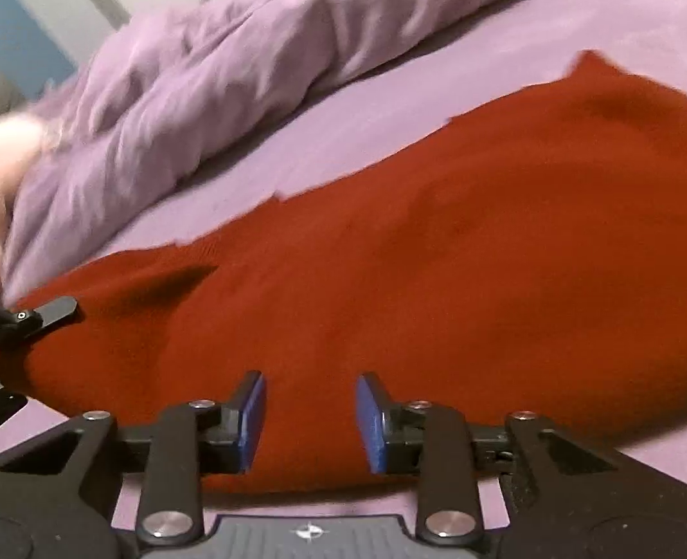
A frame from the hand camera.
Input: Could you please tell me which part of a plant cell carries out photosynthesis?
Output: The chloroplast.
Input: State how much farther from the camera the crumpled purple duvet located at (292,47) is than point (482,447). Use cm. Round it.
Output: 43 cm
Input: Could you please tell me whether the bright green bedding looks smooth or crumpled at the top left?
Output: The bedding is actually light purple rather than green, and it looks crumpled there.
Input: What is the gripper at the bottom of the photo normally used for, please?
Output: Grasping and holding objects.
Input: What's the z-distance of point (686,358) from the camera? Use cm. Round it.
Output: 13 cm
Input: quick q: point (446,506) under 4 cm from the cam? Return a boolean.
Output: false
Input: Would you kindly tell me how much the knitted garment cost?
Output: Sorry, I can't tell from the photo.
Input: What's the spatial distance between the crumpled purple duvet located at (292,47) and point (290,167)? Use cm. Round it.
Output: 16 cm
